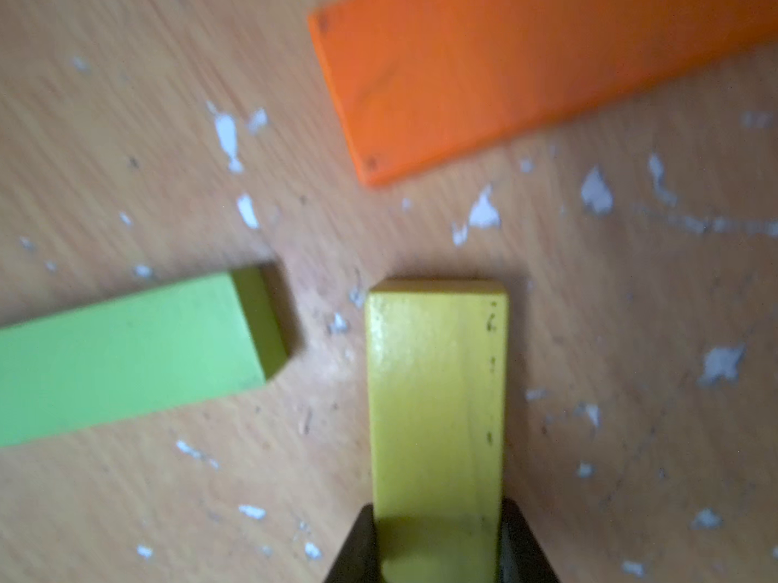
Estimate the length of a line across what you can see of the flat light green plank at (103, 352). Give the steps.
Physical span ~ 2.5 cm
Opposite edges: (91, 305), (120, 419)
Apparent span = sqrt((120 - 91)**2 + (419 - 305)**2) = 118 px
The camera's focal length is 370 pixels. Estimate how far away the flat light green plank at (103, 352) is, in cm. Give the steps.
Distance = focal length * physical span / apparent span = 370 * 2.5 / 118 = 7.8 cm
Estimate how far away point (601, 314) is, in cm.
8.8
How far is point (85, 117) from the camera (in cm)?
8.2
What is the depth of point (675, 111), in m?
0.078
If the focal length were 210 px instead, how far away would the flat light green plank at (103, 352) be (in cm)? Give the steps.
Distance = focal length * physical span / apparent span = 210 * 2.5 / 118 = 4.4 cm
